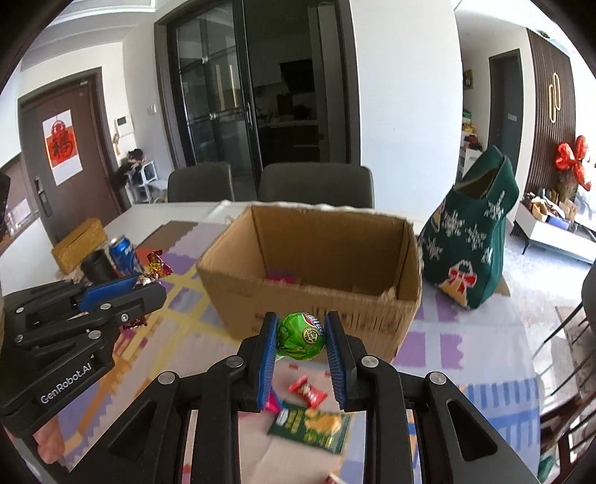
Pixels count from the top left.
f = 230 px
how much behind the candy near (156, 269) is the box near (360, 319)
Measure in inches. Approximately 2.3 inches.
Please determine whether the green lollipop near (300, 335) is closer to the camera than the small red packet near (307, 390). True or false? True.
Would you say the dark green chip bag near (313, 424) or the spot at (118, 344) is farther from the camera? The spot at (118, 344).
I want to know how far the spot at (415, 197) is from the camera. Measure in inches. Approximately 49.9 inches.
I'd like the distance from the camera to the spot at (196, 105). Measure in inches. Approximately 56.0 inches.
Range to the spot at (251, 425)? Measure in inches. Approximately 8.6 inches.
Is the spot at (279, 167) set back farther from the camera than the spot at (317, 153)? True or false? False.
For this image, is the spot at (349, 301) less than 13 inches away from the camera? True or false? True.
